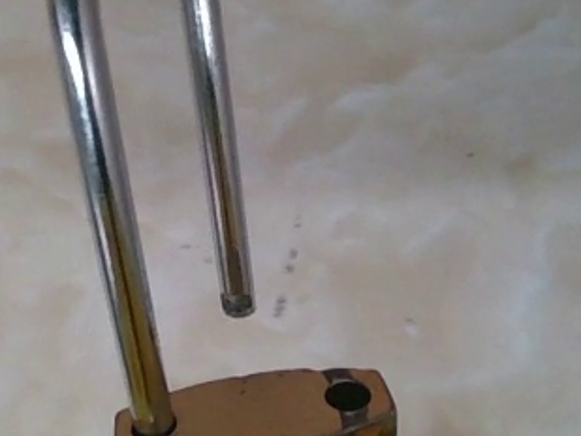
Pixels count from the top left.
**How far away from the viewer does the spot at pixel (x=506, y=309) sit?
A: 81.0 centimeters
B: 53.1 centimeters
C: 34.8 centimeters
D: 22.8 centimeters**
D

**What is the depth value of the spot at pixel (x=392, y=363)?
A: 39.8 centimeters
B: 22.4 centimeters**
B

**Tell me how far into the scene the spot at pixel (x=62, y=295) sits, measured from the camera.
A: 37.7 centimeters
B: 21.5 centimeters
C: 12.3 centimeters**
B

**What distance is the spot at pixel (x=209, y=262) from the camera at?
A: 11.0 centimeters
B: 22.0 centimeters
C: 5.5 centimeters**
B

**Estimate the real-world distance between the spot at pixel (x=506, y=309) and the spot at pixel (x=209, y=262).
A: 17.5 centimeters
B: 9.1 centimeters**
B

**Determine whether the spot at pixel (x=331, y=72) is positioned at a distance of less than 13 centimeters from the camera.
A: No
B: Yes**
A

